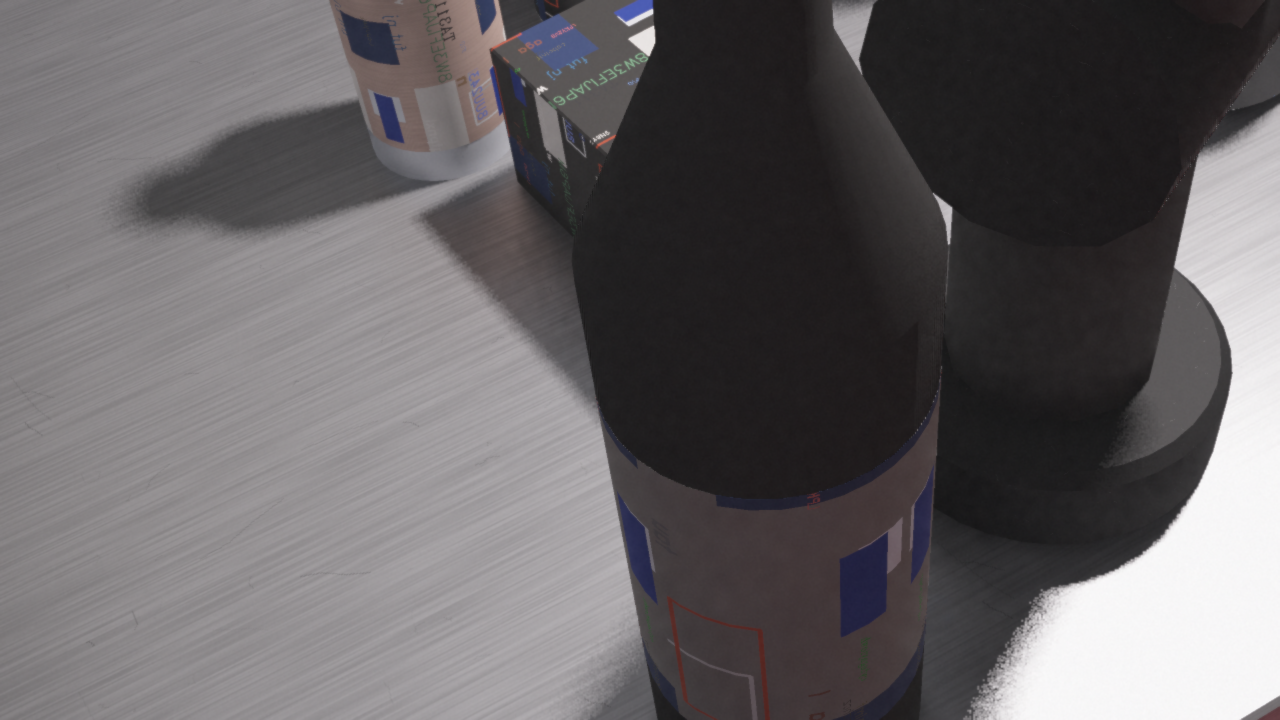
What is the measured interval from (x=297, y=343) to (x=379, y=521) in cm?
8.9

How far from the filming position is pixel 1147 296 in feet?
1.472

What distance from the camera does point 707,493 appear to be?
335 mm

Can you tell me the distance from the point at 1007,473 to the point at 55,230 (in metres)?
0.380

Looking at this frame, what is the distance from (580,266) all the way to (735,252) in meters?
0.042

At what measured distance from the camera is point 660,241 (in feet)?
0.981

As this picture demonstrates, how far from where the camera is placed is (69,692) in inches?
19.48

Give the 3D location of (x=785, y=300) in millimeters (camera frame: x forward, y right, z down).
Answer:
(297, 27, -11)

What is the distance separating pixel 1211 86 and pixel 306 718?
11.99 inches

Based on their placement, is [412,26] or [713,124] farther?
[412,26]

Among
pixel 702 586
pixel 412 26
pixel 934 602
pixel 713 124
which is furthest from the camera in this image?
pixel 412 26

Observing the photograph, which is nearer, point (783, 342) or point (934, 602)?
point (783, 342)

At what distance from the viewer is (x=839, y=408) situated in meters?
0.314

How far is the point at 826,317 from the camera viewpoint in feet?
0.985

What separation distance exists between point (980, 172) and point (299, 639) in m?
0.249

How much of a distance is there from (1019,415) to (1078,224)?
0.100m

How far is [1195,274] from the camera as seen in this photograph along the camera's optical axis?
0.559 metres

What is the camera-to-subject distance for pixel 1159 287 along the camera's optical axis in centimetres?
45.1

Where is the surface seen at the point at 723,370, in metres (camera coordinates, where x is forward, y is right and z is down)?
(0.305, 0.016, 0.002)

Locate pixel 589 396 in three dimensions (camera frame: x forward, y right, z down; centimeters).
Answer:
(55.1, -1.7, 1.2)

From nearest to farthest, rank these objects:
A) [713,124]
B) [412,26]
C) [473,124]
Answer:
1. [713,124]
2. [412,26]
3. [473,124]

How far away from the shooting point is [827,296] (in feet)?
0.980

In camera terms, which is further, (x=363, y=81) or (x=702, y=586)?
(x=363, y=81)
